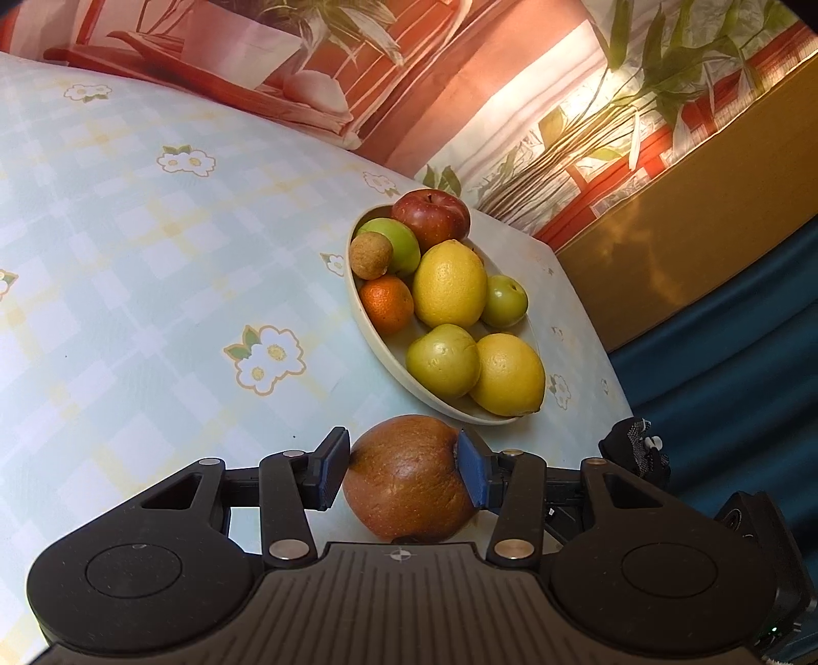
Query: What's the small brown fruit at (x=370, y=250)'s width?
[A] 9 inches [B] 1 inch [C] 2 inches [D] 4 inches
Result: [B]
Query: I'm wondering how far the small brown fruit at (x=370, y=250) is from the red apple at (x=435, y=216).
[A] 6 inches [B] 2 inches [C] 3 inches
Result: [C]
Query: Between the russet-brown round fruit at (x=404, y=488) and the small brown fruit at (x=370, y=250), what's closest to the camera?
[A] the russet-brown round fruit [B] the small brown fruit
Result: [A]
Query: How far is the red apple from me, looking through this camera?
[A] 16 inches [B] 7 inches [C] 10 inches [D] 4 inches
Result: [C]
